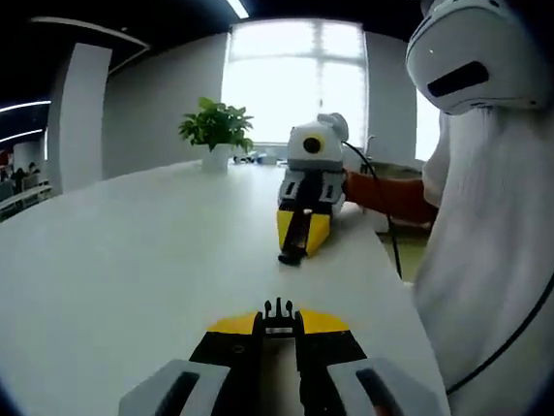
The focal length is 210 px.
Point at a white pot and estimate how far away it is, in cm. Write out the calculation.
Pixel: (215, 162)
Edge pixels: (202, 158), (229, 158)
Size in pixels = 229 - 202 = 27 px
True size ≈ 12.2 cm
Depth = focal length · true size / size in pixels = 210 · 12.2 / 27 = 94.9 cm
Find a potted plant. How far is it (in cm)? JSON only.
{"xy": [219, 127], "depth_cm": 83.3}
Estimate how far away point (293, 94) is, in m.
2.068
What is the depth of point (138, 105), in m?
2.386
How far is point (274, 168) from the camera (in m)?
0.995
